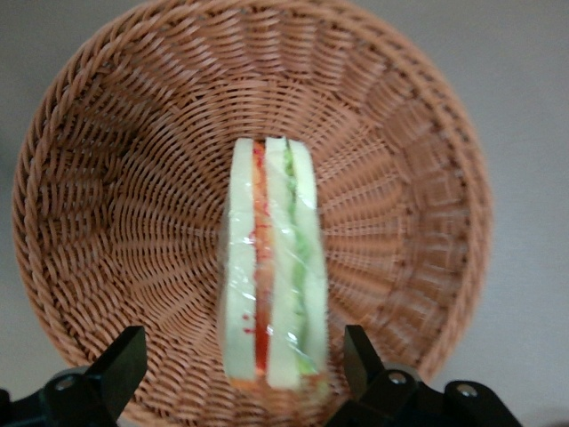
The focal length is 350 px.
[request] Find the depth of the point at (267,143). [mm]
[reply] 217 millimeters
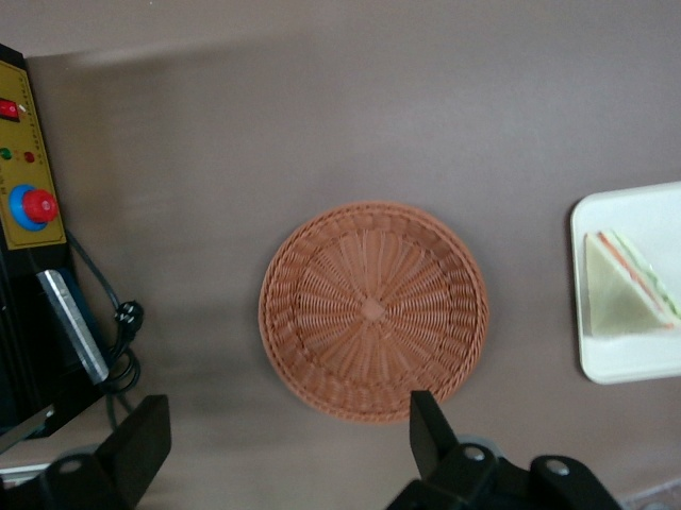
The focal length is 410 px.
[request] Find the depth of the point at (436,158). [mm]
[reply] 553 millimeters
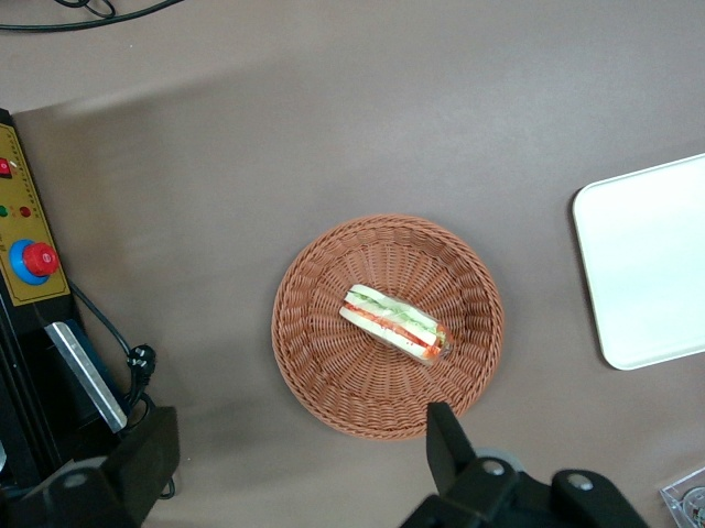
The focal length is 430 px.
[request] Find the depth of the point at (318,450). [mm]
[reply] 618 millimeters
